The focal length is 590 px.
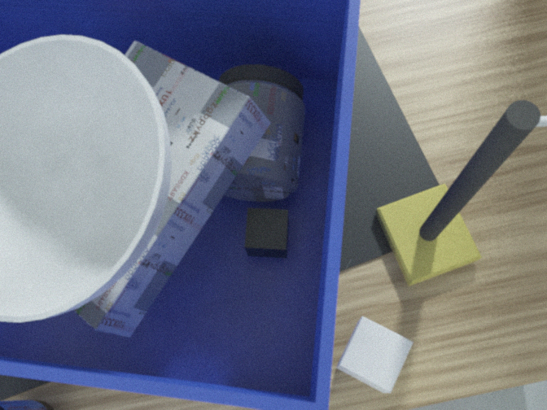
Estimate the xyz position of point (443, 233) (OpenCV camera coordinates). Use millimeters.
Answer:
(142, 24, 504)

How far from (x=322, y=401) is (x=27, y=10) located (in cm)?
41.7

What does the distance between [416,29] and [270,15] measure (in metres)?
0.18

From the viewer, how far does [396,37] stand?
1.907 ft

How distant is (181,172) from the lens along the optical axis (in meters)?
0.41

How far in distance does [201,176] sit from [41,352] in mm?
231

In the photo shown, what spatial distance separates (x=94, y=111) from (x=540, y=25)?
435 mm

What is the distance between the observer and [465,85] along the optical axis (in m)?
0.56

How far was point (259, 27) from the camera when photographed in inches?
19.38

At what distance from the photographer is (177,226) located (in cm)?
41.1

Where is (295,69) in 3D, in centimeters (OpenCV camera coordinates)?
(2.0, -12.6, 55.2)

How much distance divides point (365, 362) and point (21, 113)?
0.997 feet

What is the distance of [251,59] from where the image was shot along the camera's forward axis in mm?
543

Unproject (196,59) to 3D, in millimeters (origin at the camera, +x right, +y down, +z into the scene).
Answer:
(-72, -137, 553)

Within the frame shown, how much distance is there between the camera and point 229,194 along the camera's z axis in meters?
0.51

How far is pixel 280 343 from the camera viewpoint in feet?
1.62

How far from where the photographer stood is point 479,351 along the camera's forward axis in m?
0.49

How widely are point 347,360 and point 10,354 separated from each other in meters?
0.29
